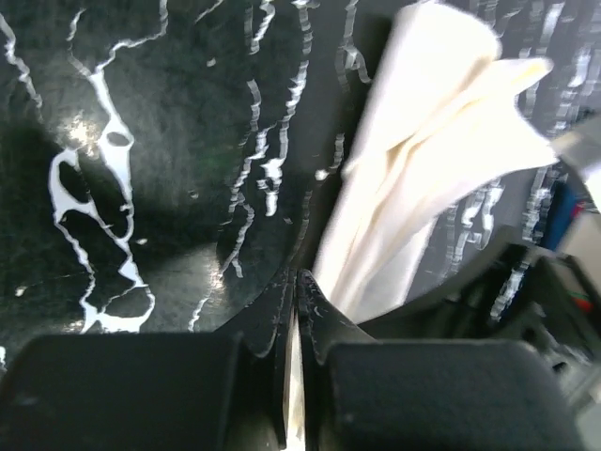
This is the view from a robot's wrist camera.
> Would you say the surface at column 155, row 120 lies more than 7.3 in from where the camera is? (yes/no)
no
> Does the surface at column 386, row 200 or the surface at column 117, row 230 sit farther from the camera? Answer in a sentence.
That would be the surface at column 386, row 200.
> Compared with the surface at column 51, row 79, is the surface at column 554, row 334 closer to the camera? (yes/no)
no
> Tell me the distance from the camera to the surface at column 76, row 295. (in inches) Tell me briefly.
Looks like 5.0 in.
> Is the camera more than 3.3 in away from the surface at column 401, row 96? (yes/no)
yes
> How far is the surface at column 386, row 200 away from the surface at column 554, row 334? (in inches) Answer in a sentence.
It comes to 4.1 in.
